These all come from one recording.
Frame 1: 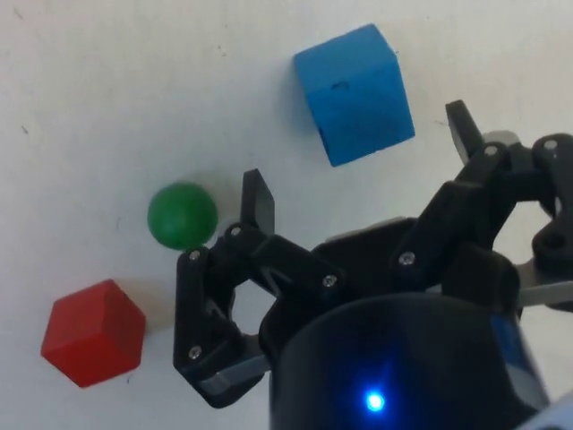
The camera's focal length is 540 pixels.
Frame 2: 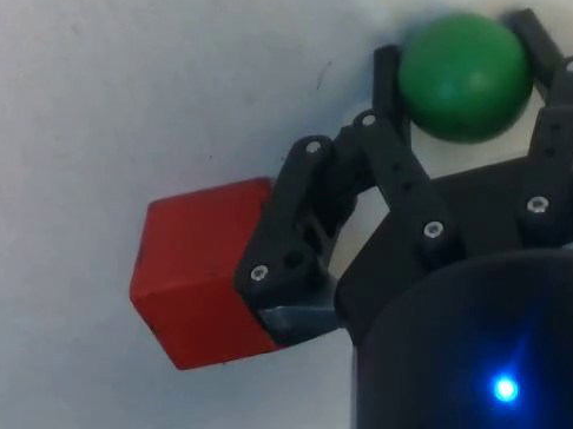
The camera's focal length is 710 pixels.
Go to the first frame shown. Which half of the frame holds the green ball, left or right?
left
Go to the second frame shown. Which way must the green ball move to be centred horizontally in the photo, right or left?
left
